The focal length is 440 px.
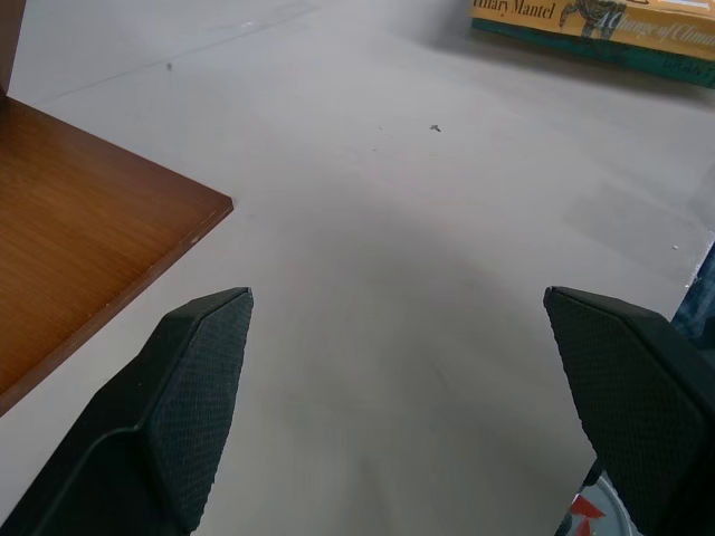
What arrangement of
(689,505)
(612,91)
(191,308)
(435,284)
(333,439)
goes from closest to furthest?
(689,505) < (191,308) < (333,439) < (435,284) < (612,91)

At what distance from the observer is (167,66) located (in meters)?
0.32

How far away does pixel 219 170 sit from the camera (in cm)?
25.2

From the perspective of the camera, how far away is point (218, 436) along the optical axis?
3.11 inches

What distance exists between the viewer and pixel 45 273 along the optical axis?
193 mm

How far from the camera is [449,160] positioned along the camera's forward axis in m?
0.27

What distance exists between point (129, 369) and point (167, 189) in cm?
19.1

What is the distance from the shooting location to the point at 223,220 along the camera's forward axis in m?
0.23

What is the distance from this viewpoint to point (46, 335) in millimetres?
175

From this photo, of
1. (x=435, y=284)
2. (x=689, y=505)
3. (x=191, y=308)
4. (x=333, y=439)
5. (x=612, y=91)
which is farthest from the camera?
(x=612, y=91)

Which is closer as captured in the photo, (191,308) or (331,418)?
(191,308)

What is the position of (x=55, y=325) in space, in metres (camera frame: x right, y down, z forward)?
(-0.124, 0.023, 0.178)

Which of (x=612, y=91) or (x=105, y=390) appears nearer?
(x=105, y=390)

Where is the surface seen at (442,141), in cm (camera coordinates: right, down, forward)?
(5.5, -8.4, 28.5)

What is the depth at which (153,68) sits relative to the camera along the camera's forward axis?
318 millimetres

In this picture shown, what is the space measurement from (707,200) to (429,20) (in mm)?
273

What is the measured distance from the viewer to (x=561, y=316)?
0.10 meters

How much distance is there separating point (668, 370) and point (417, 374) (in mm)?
118

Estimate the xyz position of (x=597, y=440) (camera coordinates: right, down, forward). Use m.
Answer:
(0.044, 0.031, 0.079)

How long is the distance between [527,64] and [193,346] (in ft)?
1.25

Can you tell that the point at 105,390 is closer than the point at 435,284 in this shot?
Yes

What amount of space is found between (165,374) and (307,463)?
0.10 m

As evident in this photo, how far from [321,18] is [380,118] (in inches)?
6.42
